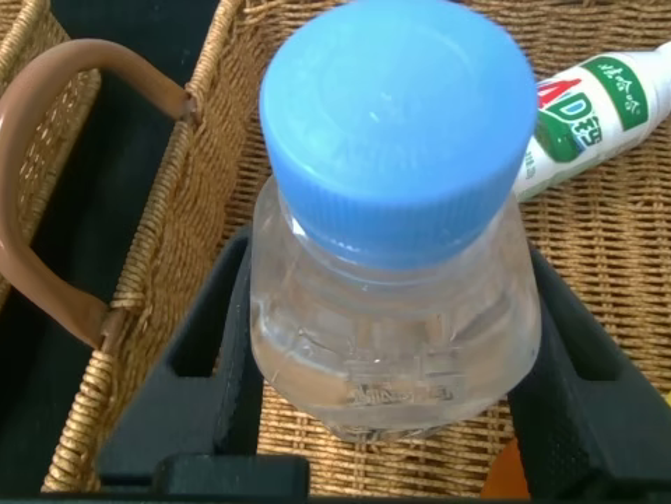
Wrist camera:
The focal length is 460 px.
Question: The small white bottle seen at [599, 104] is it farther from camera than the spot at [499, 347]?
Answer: yes

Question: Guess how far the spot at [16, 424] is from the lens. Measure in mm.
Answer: about 225 mm

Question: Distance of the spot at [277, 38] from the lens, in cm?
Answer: about 28 cm

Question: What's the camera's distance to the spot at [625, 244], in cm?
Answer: about 23 cm

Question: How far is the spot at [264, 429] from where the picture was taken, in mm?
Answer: about 210 mm

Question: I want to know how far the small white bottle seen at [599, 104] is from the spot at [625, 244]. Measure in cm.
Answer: about 7 cm

